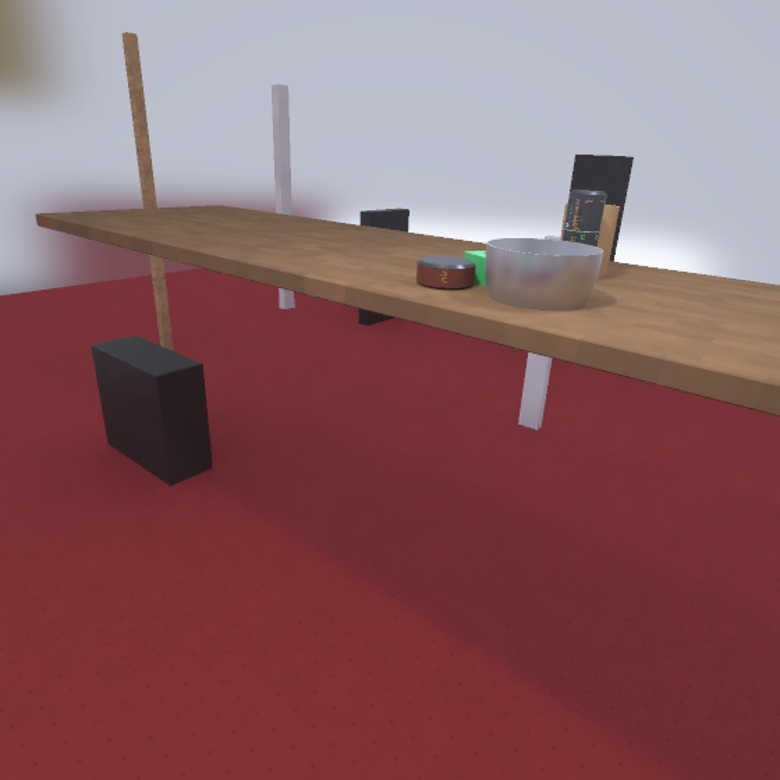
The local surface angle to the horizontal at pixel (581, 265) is 89 deg.
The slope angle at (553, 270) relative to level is 88 deg.
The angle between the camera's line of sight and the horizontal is 23 deg.
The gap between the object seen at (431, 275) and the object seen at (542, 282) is 0.022 meters.
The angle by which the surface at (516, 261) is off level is 89 deg.
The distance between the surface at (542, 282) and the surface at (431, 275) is 0.166 meters.
